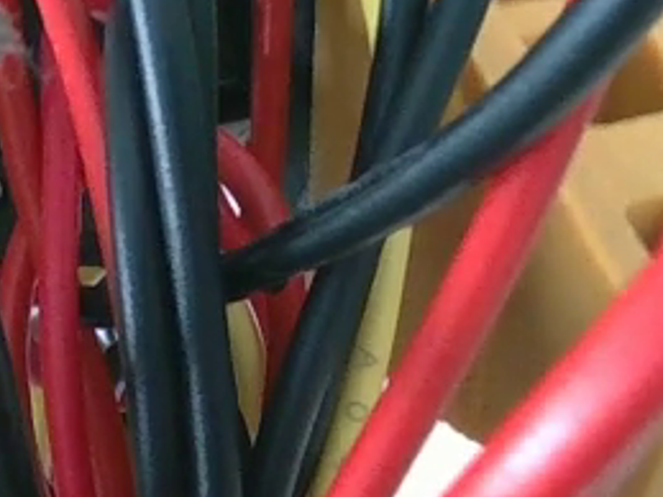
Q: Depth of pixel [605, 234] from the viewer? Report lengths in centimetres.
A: 7.4
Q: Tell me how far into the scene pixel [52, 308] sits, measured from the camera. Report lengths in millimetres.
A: 78
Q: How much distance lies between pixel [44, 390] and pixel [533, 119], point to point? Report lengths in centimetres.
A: 4.2
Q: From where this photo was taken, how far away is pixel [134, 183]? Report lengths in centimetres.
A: 6.7
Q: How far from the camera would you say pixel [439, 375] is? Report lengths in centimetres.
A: 6.0
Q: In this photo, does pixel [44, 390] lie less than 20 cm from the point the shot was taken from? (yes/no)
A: Yes.
